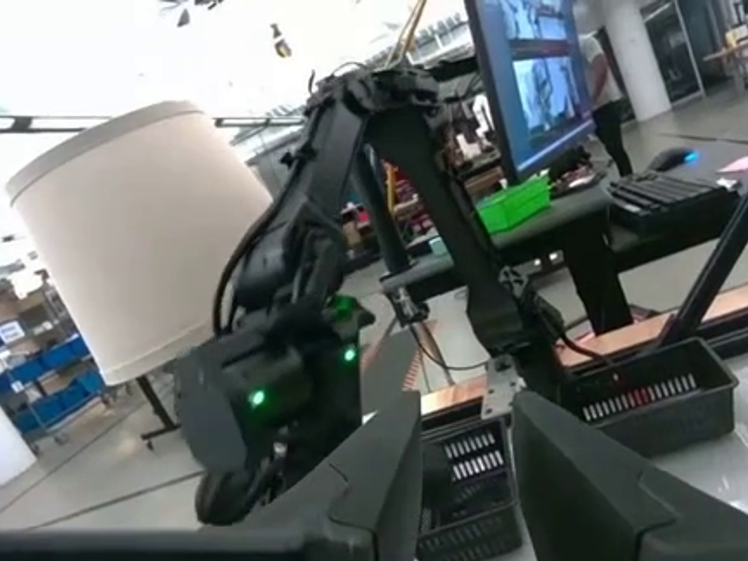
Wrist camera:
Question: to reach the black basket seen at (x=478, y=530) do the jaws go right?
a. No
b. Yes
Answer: b

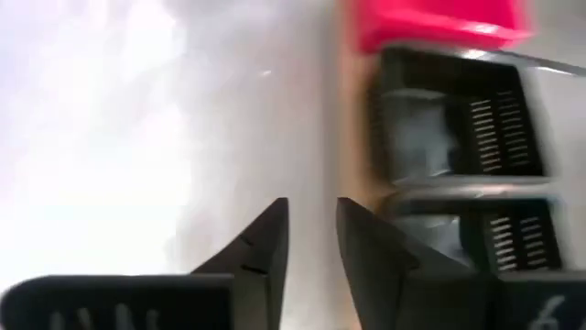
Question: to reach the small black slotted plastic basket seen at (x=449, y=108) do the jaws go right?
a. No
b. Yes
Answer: b

